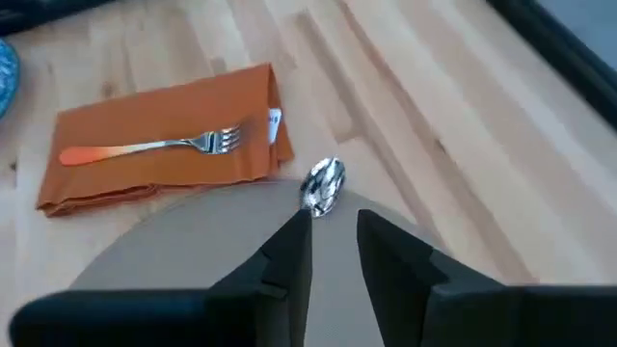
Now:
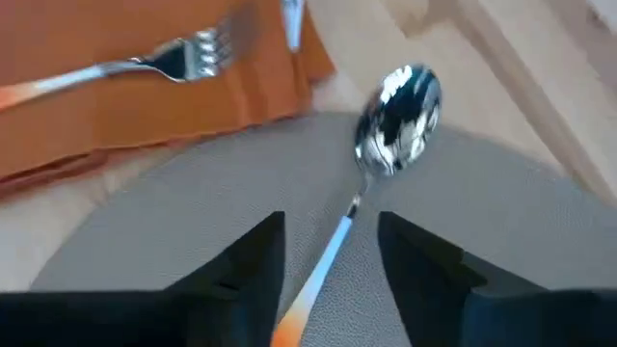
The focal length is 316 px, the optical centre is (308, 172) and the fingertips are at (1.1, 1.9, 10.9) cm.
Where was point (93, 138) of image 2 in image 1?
[152, 178]
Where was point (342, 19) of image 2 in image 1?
[304, 131]
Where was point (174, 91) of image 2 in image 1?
[202, 158]
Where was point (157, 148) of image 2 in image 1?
[186, 189]
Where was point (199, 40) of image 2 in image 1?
[222, 134]
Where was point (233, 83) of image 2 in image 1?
[236, 157]
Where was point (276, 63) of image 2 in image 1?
[260, 149]
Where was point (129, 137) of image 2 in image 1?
[173, 179]
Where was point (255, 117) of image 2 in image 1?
[245, 176]
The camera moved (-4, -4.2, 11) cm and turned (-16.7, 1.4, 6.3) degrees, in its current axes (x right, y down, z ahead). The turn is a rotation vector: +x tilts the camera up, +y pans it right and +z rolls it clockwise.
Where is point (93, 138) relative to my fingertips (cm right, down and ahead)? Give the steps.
Match in image 1: (152, 178)
Lens distortion: small
Corrected for the turn = (152, 178) rotated by (16.7, -1.4, -6.3) degrees = (134, 102)
Disparity in x = 134 - 93 = 41 px
Pixels from centre = 134 - 308 = -174 px
Depth = (focal length × move right - pixels from centre × move ahead) / disparity = (316 × (-4) - (-174) × 11) / 41 = (-1264 - (-1914)) / 41 = 650 / 41 = 15.9 cm
Right of the camera ≈ -11.0 cm
Down from the camera ≈ -1.7 cm
Offset = (right, down, depth) - fingertips = (-11.0, -1.7, 15.9) - (1.1, 1.9, 10.9) = (-12.1, -3.6, 5.0) cm
Between the fingers? no
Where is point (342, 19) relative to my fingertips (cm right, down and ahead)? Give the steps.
Match in image 1: (304, 131)
Lens distortion: small
Corrected for the turn = (304, 131) rotated by (16.7, -1.4, -6.3) degrees = (285, 32)
Disparity in x = 285 - 342 = -57 px
Pixels from centre = 285 - 308 = -23 px
Depth = (focal length × move right - pixels from centre × move ahead) / disparity = (316 × (-4) - (-23) × 11) / (-57) = (-1264 - (-253)) / (-57) = -1011 / (-57) = 17.7 cm
Right of the camera = (x - centre x) × depth / focal length = (342 - 308) × 17.7 / 316 = 1.9 cm
Down from the camera = (y - centre y) × depth / focal length = (19 - 172) × 17.7 / 316 = -8.6 cm
Offset = (right, down, depth) - fingertips = (1.9, -8.6, 17.7) - (1.1, 1.9, 10.9) = (0.8, -10.5, 6.8) cm
Between the fingers? no
